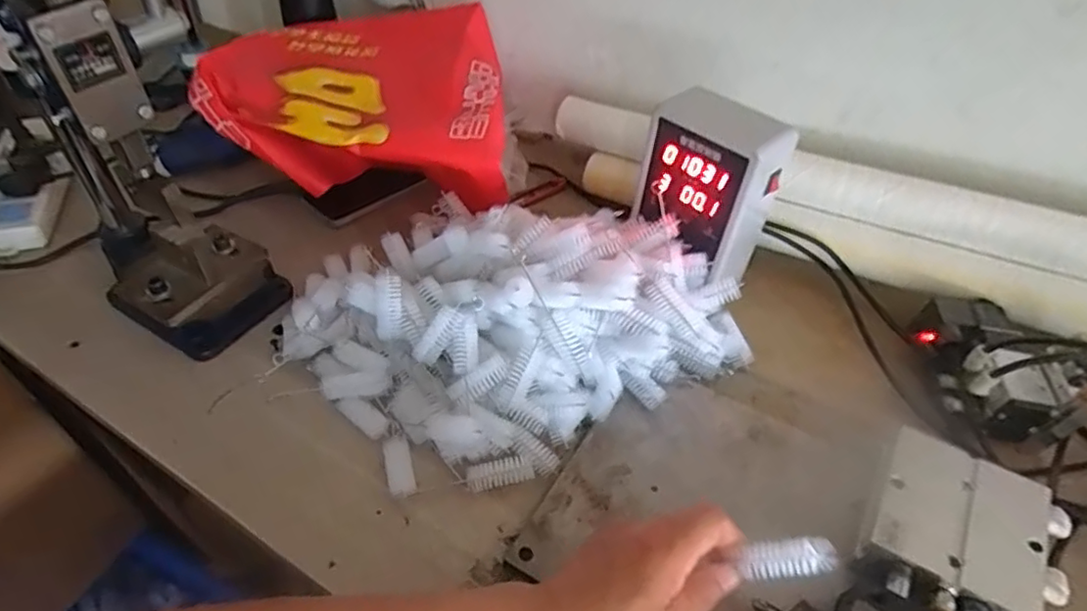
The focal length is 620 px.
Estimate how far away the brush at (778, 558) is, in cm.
36.4
